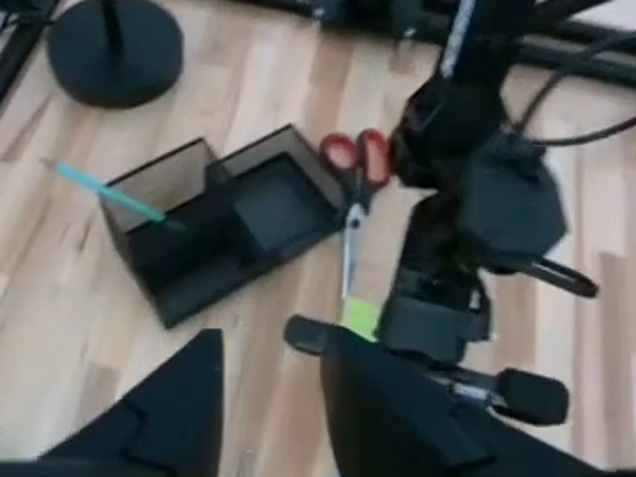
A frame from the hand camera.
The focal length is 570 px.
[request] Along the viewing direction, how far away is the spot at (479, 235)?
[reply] 34.6 centimeters
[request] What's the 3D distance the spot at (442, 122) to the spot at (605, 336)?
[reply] 30.1 centimeters
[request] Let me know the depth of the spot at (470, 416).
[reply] 7.3 centimeters
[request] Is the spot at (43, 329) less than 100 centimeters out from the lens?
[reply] yes
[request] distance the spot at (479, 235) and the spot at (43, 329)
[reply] 37.1 centimeters
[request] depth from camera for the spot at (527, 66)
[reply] 74.2 centimeters
